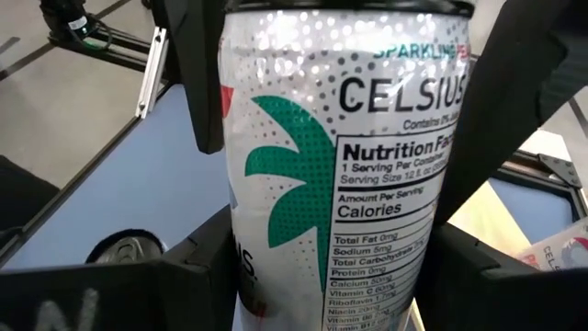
Input: Tell me which of the surface at <470, 131> and the surface at <30, 176> sits nearer to the lens. Return JSON.
Output: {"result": "surface at <470, 131>"}
Input: Next: the surface at <191, 221> or the surface at <534, 31>, which is closer to the camera? Return JSON.
Output: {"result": "surface at <534, 31>"}
Input: The white-and-green aluminium drink can at <340, 184> — depth (centimeters)? Return JSON.
Output: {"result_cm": 6.0}
Input: Give me the range from the camera to the surface at <284, 184>. In centimeters, please. Return JSON.
Output: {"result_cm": 6.3}
